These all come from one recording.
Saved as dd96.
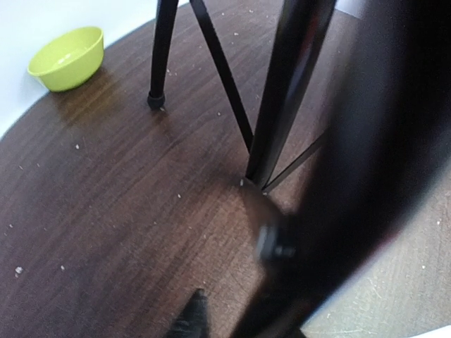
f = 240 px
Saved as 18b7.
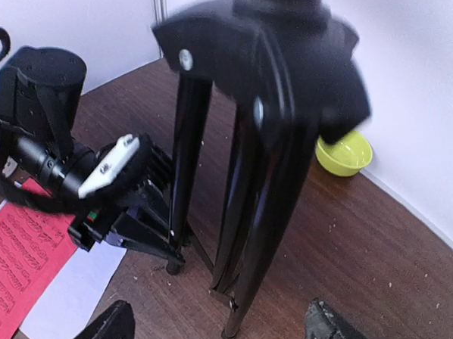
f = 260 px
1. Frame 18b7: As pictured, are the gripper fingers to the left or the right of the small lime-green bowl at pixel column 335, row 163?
left
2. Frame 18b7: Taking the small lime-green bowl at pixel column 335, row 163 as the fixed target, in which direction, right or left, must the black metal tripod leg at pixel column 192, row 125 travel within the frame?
right
